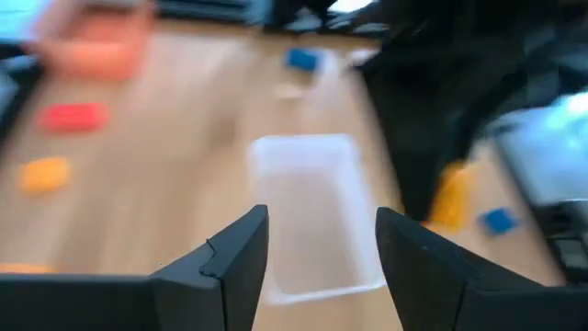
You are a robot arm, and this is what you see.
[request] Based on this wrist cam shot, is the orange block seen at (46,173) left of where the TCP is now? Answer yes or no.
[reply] yes
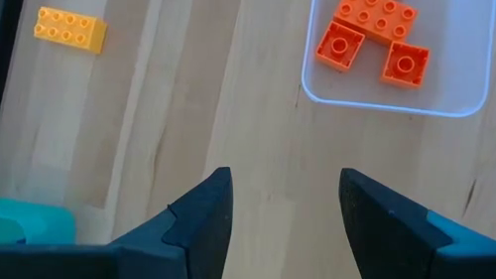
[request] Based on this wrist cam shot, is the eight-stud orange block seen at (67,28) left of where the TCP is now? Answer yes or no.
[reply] yes
